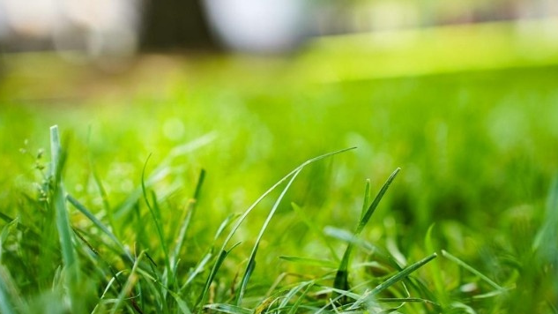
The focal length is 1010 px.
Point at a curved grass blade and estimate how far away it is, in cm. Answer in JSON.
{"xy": [253, 206], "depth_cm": 37.9}
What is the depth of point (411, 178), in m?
0.433
